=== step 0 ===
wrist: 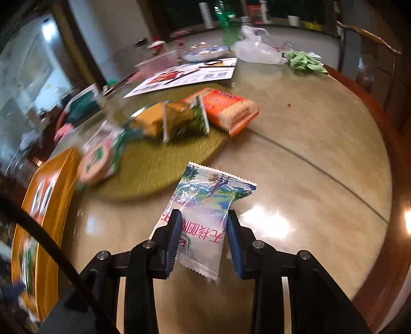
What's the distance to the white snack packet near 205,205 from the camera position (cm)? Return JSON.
{"result_cm": 12.2}
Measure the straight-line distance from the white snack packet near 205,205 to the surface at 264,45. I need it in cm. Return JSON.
{"result_cm": 41.4}
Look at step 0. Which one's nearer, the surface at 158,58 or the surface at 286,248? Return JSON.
{"result": "surface at 286,248"}
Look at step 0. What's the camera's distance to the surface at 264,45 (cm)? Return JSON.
{"result_cm": 28.1}
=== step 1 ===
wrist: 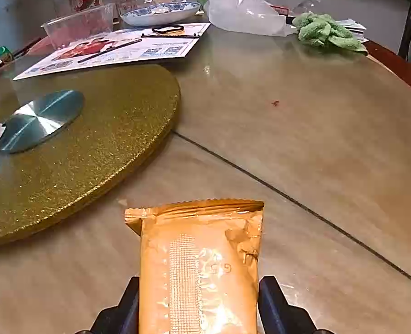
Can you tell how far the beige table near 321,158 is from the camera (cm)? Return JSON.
{"result_cm": 21.9}
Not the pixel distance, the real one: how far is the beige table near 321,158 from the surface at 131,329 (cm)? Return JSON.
{"result_cm": 19.4}
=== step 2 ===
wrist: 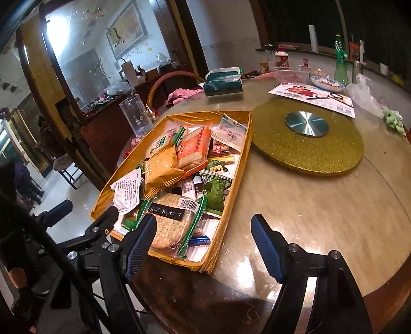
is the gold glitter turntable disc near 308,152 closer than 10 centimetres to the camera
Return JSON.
{"result": false}
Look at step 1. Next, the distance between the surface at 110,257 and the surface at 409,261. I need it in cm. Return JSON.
{"result_cm": 19.7}
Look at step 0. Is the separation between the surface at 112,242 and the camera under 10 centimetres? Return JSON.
{"result": false}
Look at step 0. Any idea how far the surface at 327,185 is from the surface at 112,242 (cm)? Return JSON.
{"result_cm": 27.3}
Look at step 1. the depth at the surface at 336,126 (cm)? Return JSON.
{"result_cm": 25.2}
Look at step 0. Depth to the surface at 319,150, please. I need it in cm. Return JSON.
{"result_cm": 17.0}
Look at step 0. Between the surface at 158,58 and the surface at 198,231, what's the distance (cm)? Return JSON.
{"result_cm": 56.6}
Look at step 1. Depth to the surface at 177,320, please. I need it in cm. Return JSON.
{"result_cm": 8.9}
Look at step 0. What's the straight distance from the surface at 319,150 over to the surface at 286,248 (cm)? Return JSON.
{"result_cm": 13.6}
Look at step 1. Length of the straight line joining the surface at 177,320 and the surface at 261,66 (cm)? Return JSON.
{"result_cm": 34.3}
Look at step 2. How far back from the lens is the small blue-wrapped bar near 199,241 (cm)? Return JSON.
{"result_cm": 17.6}
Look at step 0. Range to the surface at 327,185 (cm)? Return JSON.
{"result_cm": 14.2}
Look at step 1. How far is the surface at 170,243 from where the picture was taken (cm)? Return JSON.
{"result_cm": 11.1}
